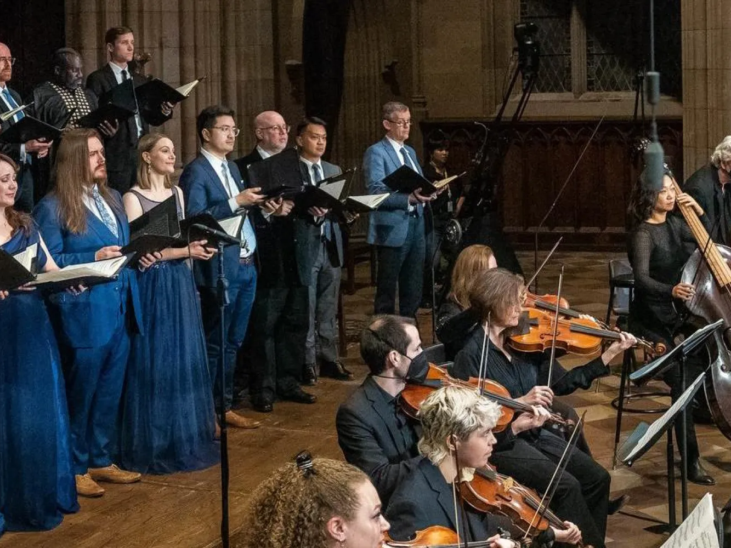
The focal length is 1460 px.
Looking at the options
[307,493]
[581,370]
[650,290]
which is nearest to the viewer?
[307,493]

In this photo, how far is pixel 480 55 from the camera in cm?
1399

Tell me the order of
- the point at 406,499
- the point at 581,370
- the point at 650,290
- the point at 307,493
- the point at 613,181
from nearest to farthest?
the point at 307,493
the point at 406,499
the point at 581,370
the point at 650,290
the point at 613,181

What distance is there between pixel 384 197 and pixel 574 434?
3367 mm

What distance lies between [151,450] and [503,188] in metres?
7.91

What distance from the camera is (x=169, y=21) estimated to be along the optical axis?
9.83 meters

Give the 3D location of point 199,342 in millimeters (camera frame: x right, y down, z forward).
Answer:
(-773, 320, 6771)

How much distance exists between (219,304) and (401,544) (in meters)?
1.80

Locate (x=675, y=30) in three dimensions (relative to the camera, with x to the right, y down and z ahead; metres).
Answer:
(2.91, -2.28, 13.68)

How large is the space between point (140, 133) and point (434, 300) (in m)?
1.90

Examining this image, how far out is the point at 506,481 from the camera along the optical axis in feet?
15.8

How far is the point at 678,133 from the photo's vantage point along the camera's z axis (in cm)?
1311

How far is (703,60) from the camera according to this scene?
37.8 ft

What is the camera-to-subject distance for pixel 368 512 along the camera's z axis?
3.57 m

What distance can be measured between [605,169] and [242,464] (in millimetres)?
7694

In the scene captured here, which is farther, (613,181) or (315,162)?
(613,181)

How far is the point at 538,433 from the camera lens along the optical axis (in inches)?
227

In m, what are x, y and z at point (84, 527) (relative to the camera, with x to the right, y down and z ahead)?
(-1.12, 1.01, 5.81)

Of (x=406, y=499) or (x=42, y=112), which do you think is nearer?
(x=406, y=499)

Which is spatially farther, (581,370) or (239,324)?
(239,324)

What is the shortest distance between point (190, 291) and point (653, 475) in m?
2.35

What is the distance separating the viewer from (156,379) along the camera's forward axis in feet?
21.5

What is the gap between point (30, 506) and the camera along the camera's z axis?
19.0 ft
